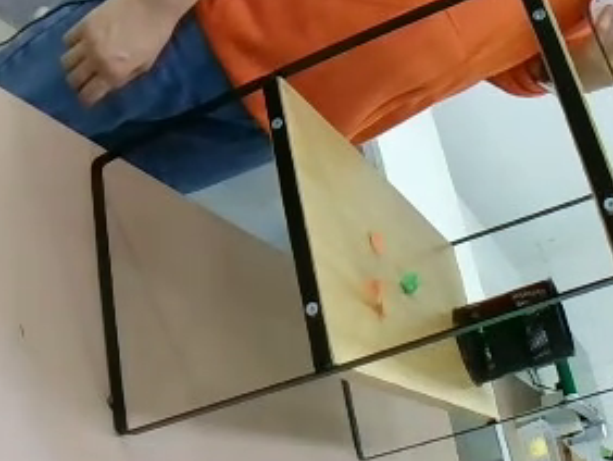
Distance from camera: which is greater, the spot at (324, 314) or the spot at (161, 338)?
=> the spot at (161, 338)
Which one is closer up, the spot at (220, 442) or the spot at (18, 351)?
=> the spot at (18, 351)
Can you tell how far the spot at (422, 429) is from the camera? I need it in centimeters. Roughly is fine.
=> 114 cm
What's the camera depth reading for the spot at (159, 214)? I need it in centimeters. Roughly is fine.
=> 68 cm
How far off is the spot at (120, 242) from whoever took this picture? I need it in centimeters. Roughly is fine.
=> 60 cm
